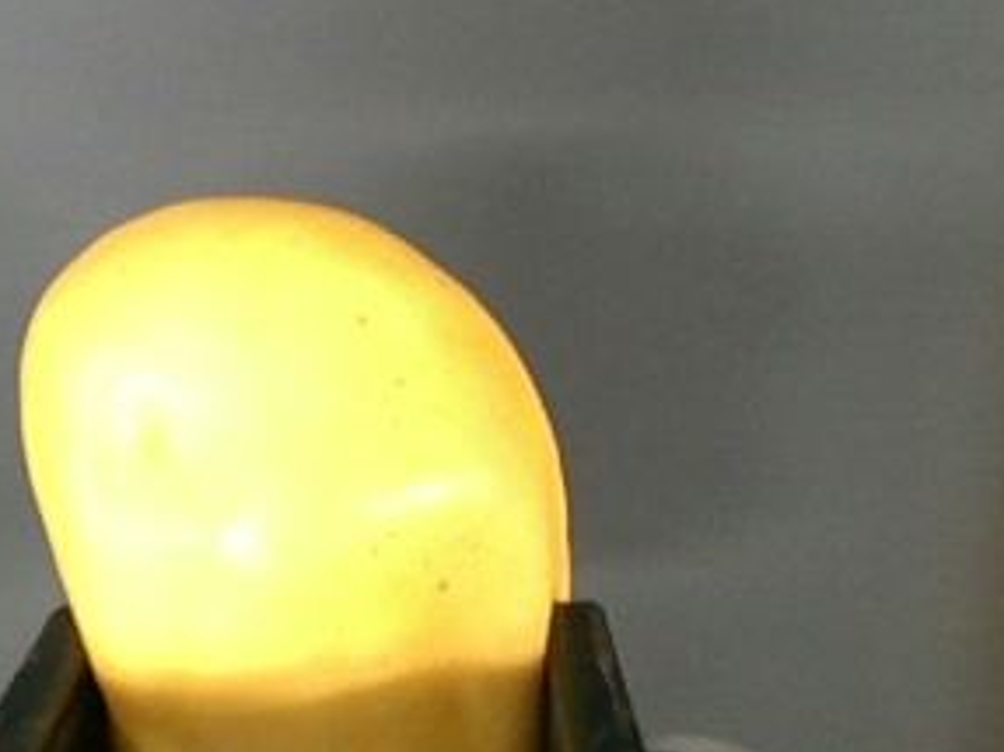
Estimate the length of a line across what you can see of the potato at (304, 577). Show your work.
Real size ≈ 5.2 cm
Edges: (81, 637), (568, 508)
Apparent size = sqrt((568 - 81)^2 + (637 - 508)^2) = 504 px
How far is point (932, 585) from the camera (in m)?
0.288
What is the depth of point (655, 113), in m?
0.253
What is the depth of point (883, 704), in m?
0.296
